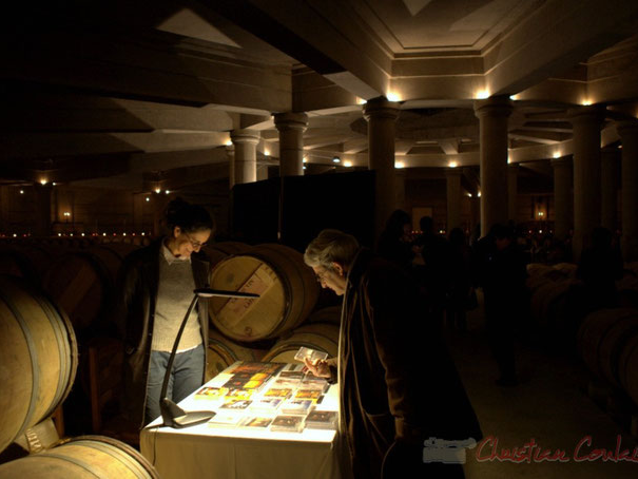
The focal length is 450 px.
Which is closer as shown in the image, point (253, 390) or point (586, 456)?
point (253, 390)

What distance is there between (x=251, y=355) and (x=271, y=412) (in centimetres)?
217

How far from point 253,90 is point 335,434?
8456mm

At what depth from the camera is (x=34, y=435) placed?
98.9 inches

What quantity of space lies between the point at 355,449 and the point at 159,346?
1.68 meters

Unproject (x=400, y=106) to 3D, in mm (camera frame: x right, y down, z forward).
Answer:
(1648, -2703, 9093)

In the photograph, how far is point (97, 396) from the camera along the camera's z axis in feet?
13.1

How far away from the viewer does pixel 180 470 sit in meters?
2.26

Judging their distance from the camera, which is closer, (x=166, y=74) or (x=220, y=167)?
(x=166, y=74)

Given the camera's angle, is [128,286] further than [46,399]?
Yes

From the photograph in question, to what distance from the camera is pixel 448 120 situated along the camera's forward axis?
15.4 metres

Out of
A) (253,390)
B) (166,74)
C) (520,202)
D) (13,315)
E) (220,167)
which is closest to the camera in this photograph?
(13,315)

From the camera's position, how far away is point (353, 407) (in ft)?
7.26

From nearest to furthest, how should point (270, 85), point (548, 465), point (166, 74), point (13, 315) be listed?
point (13, 315)
point (548, 465)
point (166, 74)
point (270, 85)

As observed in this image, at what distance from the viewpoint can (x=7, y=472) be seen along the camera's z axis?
1.80 metres

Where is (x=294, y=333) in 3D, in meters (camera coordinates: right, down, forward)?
(-0.22, 0.87, 4.14)

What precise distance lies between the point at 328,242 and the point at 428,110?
1326cm

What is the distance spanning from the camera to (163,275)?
129 inches

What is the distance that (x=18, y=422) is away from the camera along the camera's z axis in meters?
2.01

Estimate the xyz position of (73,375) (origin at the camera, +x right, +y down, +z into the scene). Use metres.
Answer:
(-1.35, 0.75, 2.53)

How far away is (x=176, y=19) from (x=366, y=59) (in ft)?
10.2

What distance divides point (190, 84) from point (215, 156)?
10173 mm

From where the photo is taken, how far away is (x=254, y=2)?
4.86 meters
